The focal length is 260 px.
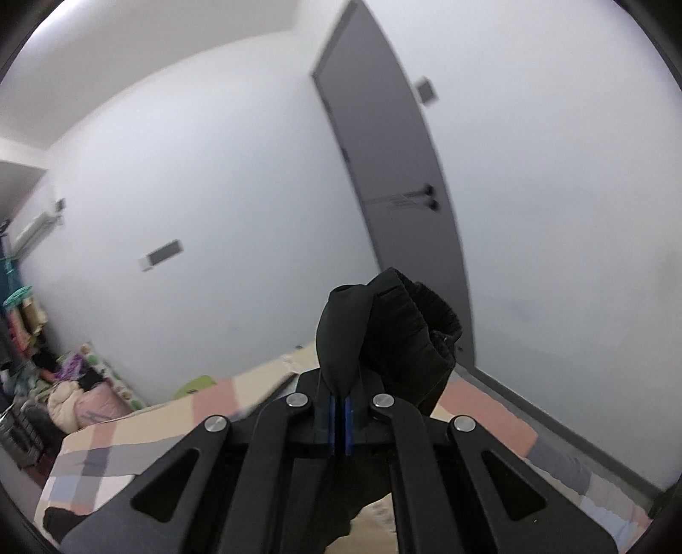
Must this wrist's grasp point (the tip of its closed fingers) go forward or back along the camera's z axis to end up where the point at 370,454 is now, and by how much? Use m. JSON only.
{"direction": "back", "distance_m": 0.064}

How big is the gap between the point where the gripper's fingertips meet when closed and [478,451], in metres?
0.086

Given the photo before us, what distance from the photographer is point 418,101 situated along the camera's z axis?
821 millimetres

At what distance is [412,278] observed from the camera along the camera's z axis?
1523 millimetres

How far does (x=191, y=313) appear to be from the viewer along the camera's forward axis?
1615mm

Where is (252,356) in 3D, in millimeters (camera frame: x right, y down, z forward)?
(-628, 553, 1810)

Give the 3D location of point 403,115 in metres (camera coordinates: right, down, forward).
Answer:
(0.284, -0.712, 0.939)

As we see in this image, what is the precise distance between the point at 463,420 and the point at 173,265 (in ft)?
6.076

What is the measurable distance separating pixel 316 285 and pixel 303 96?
4.545ft

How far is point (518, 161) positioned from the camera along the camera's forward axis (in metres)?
0.569

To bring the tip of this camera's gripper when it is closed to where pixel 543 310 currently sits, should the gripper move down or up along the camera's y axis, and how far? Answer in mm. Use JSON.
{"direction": "down", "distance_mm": 59}

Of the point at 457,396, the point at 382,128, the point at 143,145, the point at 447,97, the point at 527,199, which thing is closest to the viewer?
the point at 457,396

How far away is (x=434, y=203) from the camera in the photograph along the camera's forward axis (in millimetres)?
1048

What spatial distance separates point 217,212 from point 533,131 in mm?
1692

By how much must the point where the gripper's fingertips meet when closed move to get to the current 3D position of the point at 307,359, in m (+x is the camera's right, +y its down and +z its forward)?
(-0.098, 0.219, 0.702)

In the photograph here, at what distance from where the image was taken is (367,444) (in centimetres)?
6.3

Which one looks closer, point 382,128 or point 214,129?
point 382,128

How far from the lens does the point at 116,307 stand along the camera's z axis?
1.407 m

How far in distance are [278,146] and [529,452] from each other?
1905mm

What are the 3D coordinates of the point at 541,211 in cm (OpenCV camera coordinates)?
(58.4, -20.2, 56.6)

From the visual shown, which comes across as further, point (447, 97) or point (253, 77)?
point (253, 77)

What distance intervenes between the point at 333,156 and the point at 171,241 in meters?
1.247

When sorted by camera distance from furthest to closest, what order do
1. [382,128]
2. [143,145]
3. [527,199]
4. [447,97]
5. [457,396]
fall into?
[143,145] > [382,128] > [447,97] > [527,199] > [457,396]

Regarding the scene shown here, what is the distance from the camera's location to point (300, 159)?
64.19 inches

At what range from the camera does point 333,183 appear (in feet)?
5.683

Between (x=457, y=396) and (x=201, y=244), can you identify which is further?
(x=201, y=244)

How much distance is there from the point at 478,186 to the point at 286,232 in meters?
1.254
